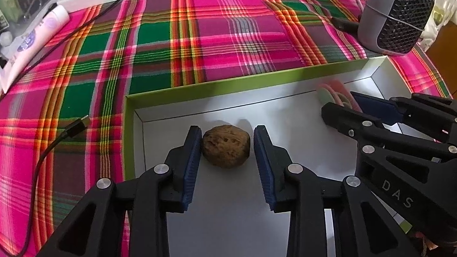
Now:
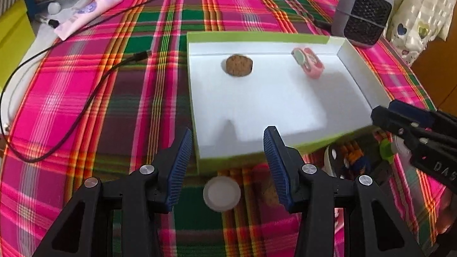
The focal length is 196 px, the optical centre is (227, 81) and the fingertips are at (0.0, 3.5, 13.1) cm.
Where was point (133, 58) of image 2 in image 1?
[67, 133]
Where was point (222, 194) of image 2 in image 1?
out of view
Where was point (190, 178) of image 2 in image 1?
out of view
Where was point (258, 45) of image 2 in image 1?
[257, 93]
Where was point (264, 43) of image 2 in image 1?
[268, 89]
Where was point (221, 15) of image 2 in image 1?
[197, 27]
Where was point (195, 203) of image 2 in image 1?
out of view
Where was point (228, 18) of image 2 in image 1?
[209, 31]
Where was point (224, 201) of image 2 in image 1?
out of view
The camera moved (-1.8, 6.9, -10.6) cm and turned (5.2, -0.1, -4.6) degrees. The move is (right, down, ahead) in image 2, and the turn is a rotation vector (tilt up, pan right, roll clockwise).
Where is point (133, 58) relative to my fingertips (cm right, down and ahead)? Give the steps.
Match in image 1: (67, 133)
Lens distortion: too large to triangulate
Estimated depth ≈ 21.7 cm
Right of the camera ≈ -11.4 cm
Down from the camera ≈ -2.8 cm
From the fingertips = (right, down, depth) − fingertips = (-11.4, -2.8, 21.7) − (0.0, 3.5, 13.1) = (-11.4, -6.3, 8.6) cm
Would the fingertips close on that exact spot? no
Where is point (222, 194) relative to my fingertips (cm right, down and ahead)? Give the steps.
Match in image 1: out of view, so can't triangulate
Estimated depth ≈ 12.4 cm
Right of the camera ≈ -0.3 cm
Down from the camera ≈ 8.1 cm
From the fingertips = (right, down, depth) − fingertips = (-0.3, 8.1, 12.4) − (0.0, 3.5, 13.1) = (-0.3, 4.6, -0.7) cm
Would the fingertips close on that exact spot? no
